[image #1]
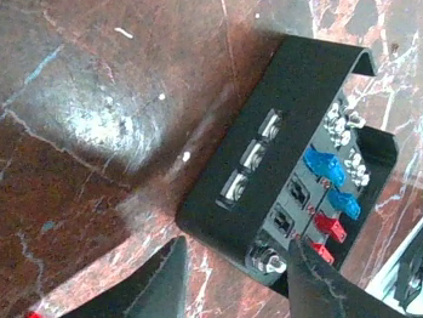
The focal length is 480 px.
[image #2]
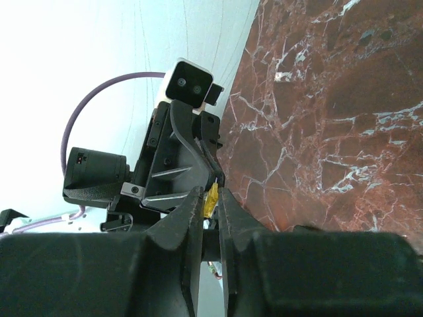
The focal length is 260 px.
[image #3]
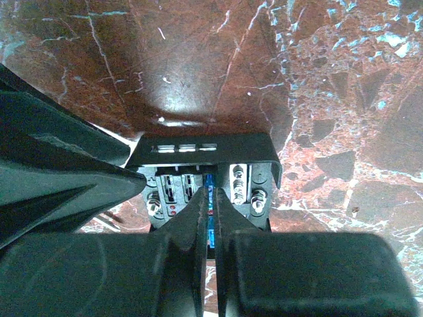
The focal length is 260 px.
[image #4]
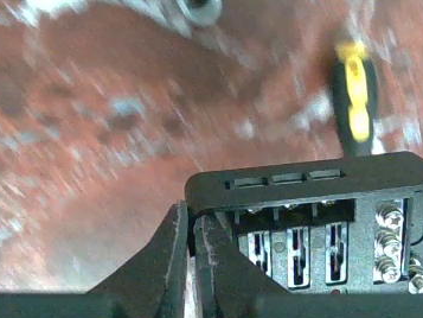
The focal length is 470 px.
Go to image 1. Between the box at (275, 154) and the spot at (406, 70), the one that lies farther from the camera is the spot at (406, 70).
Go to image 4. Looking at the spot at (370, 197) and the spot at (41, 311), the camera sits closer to the spot at (41, 311).
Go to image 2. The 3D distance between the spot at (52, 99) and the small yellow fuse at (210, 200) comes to 64.8 cm.
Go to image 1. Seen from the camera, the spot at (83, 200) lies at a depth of 13.5 cm.
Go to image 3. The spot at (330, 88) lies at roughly 14.7 cm from the camera.
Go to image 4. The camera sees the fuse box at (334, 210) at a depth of 14.6 cm.
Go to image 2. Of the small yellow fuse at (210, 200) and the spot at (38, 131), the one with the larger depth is the spot at (38, 131).
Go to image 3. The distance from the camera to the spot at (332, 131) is 16.2 cm.
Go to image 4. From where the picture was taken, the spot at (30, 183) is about 23.1 cm away.
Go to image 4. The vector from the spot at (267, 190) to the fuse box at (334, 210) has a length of 2.2 cm.
